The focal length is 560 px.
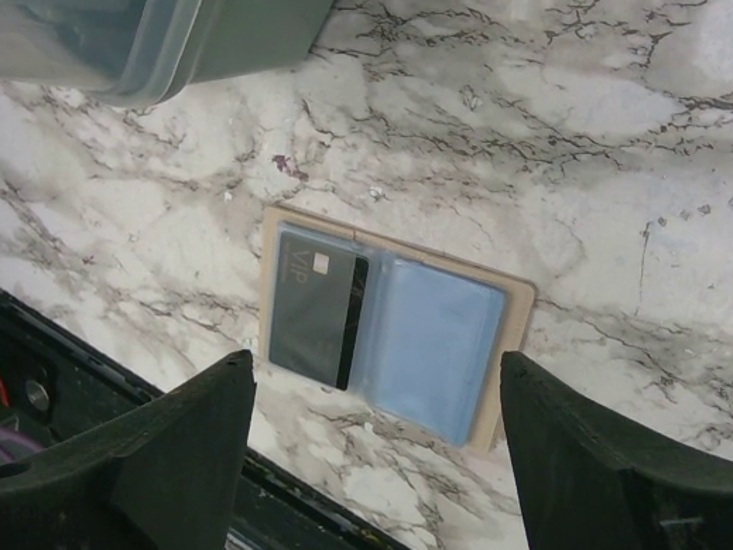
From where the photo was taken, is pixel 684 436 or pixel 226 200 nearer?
pixel 684 436

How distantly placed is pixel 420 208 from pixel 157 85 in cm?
13.7

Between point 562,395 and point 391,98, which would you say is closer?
point 562,395

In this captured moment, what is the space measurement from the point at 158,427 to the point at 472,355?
209 mm

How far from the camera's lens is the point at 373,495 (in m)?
0.359

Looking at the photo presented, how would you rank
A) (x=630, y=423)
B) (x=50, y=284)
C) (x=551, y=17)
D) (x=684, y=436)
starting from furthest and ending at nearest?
1. (x=50, y=284)
2. (x=684, y=436)
3. (x=551, y=17)
4. (x=630, y=423)

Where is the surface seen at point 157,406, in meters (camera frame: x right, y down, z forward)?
(-0.039, 0.024, 0.104)

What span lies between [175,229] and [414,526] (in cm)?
24.8

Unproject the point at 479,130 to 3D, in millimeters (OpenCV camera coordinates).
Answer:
(53, -67, 258)

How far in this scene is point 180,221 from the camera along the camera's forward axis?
36.6 cm

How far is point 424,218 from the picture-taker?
284 millimetres

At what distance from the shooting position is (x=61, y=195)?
41.6 cm

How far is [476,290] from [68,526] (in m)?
0.226

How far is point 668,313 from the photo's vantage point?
0.240 m

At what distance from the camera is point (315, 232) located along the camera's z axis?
1.006ft

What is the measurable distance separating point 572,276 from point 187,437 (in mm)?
204

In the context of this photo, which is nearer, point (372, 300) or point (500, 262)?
point (500, 262)

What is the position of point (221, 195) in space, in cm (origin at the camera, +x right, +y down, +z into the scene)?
(-8.8, -4.8, 34.4)

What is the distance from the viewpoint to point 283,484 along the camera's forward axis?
0.399 metres

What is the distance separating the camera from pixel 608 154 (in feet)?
0.769

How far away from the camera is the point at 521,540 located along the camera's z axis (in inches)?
12.35

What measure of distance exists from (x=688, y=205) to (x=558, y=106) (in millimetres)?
69

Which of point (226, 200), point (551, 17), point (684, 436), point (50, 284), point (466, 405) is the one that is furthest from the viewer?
point (50, 284)
